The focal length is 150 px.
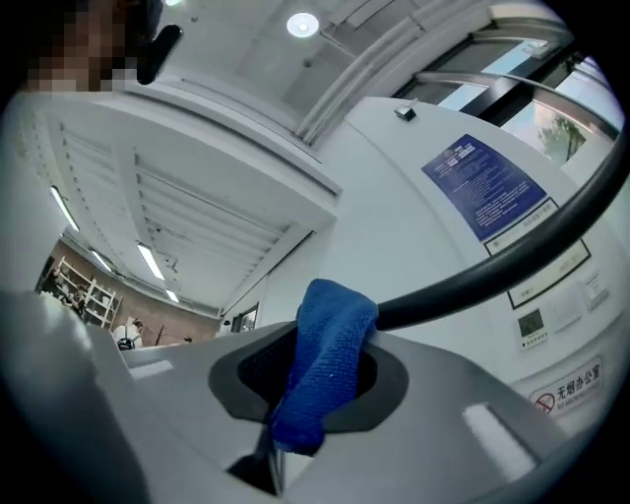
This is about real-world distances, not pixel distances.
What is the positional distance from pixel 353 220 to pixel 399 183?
1.106ft

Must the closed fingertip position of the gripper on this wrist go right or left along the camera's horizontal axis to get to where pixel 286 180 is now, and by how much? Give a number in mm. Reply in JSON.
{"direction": "left", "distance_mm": 178}

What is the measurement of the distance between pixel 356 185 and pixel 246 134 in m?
0.870

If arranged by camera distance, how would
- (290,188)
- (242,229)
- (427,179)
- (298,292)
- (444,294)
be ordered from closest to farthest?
(444,294), (427,179), (290,188), (298,292), (242,229)

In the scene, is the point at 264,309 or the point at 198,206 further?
the point at 264,309

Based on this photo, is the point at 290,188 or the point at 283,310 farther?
the point at 283,310

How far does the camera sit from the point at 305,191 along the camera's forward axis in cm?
99.3

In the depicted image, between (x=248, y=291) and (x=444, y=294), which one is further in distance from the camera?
(x=248, y=291)

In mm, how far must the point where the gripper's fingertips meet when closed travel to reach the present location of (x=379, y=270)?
594

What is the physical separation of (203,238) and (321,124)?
8.719ft

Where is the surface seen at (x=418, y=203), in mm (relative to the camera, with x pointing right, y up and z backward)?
(451, 203, -555)

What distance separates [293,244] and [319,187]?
1.942ft

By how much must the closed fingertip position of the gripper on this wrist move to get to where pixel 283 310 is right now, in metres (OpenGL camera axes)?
(-0.272, -0.477, -1.124)

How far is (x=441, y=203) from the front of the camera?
0.458 m

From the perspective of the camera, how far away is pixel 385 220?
691 millimetres

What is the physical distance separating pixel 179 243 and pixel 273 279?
1.529 meters

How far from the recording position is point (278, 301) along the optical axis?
138.7 centimetres

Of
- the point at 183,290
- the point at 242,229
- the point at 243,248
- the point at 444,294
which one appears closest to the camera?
the point at 444,294

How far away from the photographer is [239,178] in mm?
851

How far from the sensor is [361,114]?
1456mm

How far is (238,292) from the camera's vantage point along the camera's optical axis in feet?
9.459

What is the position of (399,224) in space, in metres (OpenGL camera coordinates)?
(0.380, 0.113, -0.614)

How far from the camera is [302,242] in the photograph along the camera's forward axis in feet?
4.616

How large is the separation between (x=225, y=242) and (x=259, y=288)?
907 millimetres

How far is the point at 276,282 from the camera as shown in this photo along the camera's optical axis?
1.612 meters

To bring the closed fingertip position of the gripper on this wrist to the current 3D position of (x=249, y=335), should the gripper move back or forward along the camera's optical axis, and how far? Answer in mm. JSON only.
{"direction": "back", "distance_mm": 27}

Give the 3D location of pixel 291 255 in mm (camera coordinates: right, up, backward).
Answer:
(-236, -57, -1507)
